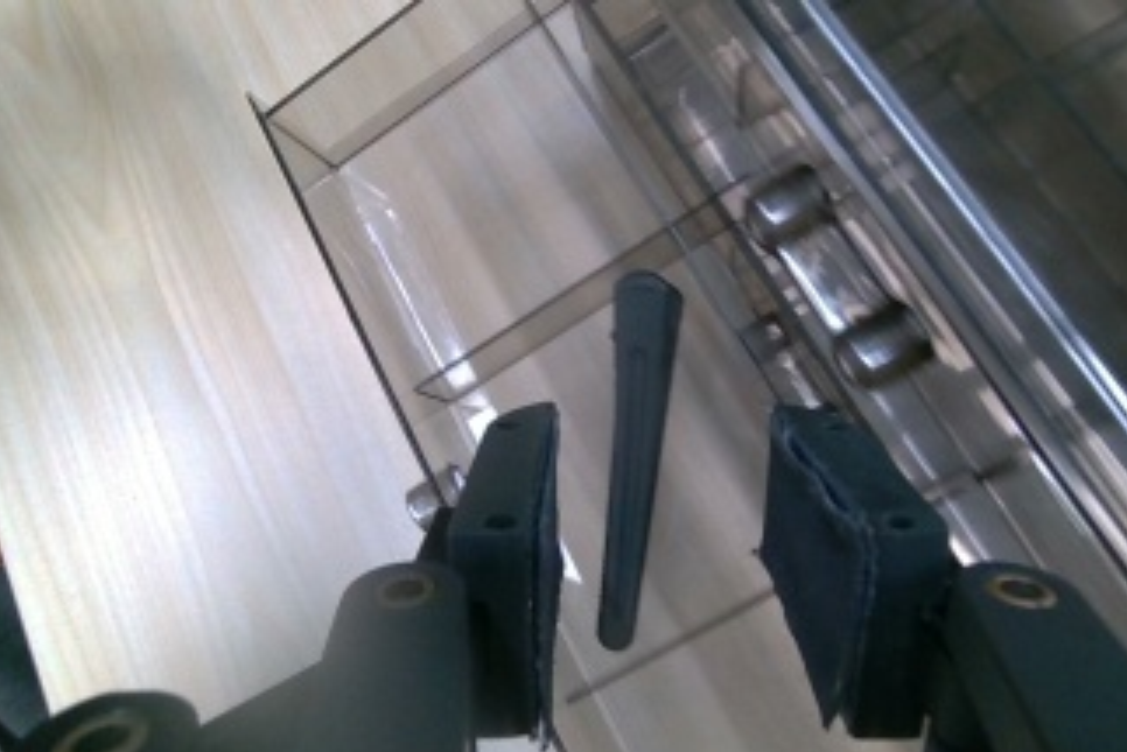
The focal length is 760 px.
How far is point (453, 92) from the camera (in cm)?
23.1
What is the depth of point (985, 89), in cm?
19.7
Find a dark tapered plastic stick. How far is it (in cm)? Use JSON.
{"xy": [635, 445], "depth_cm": 15.6}
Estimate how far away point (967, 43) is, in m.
0.199
